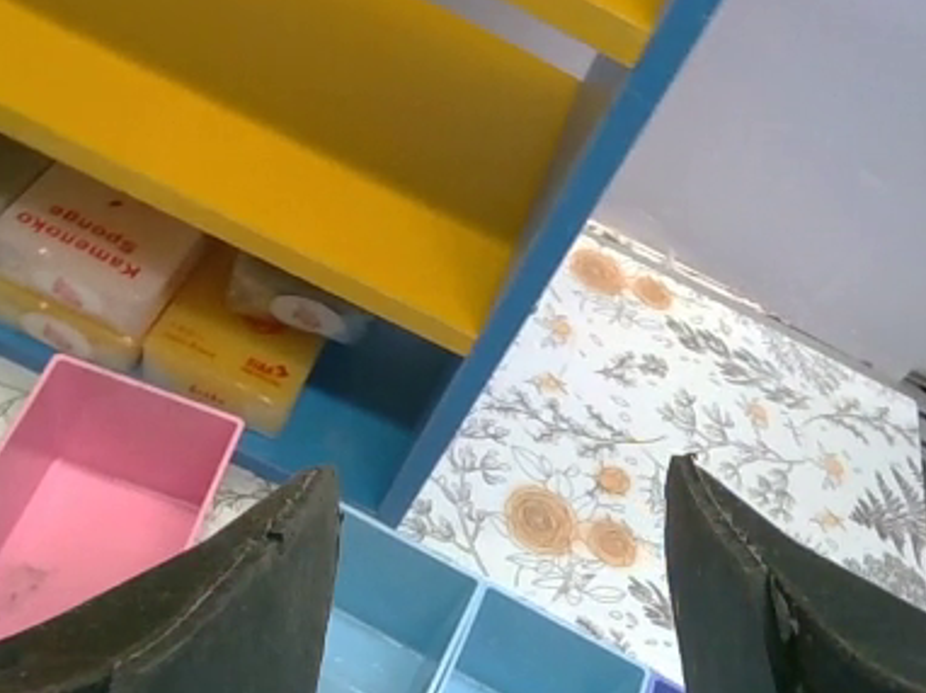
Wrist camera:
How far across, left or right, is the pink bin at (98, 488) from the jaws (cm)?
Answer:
17.2 centimeters to the left
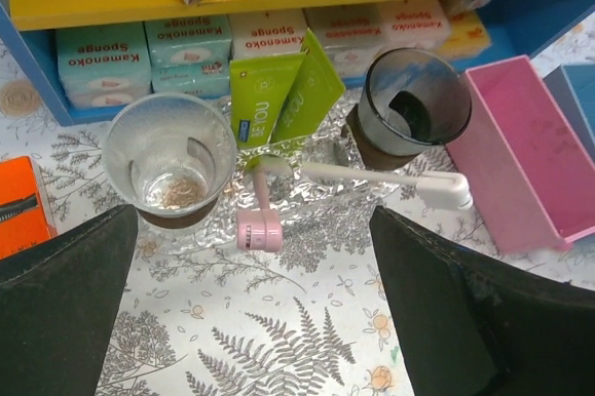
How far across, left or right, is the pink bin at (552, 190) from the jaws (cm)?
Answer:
28.8 centimeters to the right
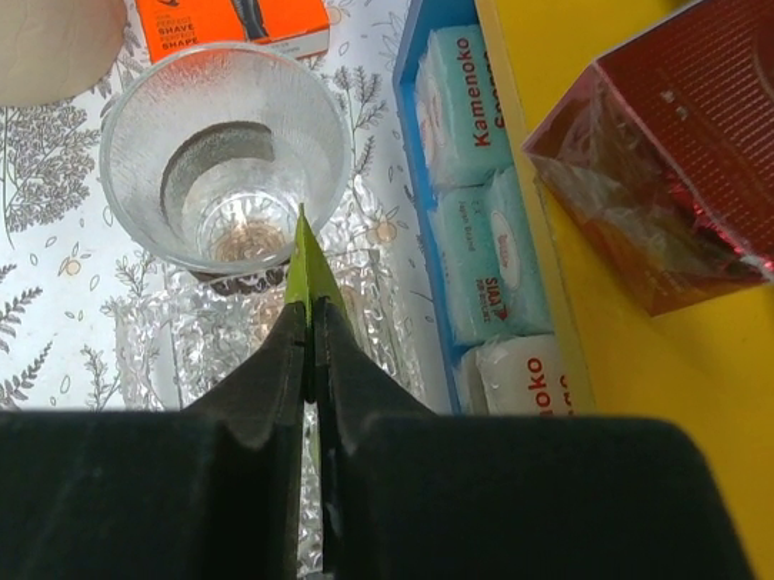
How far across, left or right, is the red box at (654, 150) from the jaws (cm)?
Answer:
6.8 centimeters to the right
